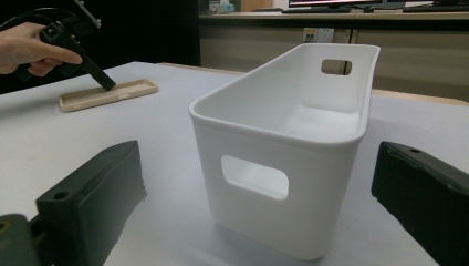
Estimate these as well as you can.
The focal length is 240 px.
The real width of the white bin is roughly 9.5 centimetres.
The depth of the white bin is 12.1 centimetres.
